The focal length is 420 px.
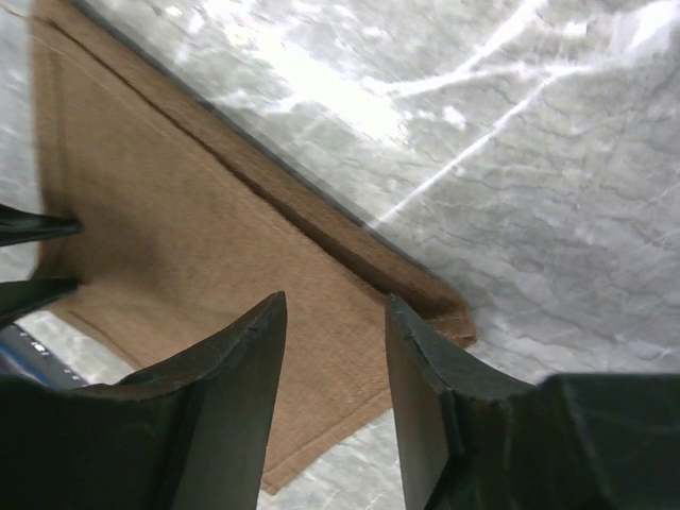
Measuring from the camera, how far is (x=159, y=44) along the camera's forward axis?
0.584ft

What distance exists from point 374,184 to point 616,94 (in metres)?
0.083

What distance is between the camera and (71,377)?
1.345ft

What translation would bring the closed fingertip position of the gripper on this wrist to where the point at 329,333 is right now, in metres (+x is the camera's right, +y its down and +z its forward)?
(-0.004, 0.023, 0.064)

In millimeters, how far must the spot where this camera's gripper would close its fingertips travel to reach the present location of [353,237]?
35

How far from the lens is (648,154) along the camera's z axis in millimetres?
120

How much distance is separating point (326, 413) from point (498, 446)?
0.718 ft

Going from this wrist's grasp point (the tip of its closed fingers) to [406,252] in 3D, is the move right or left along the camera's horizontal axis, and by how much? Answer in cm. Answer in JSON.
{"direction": "right", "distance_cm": 2.9}

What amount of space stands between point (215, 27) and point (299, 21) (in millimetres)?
39

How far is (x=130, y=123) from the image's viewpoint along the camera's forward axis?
19.3 cm

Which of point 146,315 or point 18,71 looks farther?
point 146,315

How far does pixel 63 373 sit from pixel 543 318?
0.453 meters

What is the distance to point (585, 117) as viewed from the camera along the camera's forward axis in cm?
12.3

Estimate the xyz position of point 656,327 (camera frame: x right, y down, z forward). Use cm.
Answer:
(10.5, 2.6, 14.2)

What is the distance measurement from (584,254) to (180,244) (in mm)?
190

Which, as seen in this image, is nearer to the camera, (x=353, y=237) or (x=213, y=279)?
(x=353, y=237)

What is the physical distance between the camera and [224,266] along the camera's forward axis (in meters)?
0.214

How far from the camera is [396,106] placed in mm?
146

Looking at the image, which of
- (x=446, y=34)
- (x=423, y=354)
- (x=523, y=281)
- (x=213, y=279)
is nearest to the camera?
(x=423, y=354)

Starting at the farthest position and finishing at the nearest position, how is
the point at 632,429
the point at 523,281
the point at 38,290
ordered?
the point at 38,290, the point at 523,281, the point at 632,429

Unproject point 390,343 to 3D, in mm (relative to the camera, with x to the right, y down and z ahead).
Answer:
(13, 27, 124)

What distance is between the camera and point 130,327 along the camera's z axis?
302 mm

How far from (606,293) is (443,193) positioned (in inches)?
2.60

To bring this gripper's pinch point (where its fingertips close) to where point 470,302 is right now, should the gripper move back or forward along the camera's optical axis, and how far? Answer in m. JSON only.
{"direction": "forward", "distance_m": 0.020}

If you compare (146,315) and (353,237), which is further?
(146,315)

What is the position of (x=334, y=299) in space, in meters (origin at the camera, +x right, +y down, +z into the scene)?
(-0.007, 0.022, 0.198)

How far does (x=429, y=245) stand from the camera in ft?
0.543
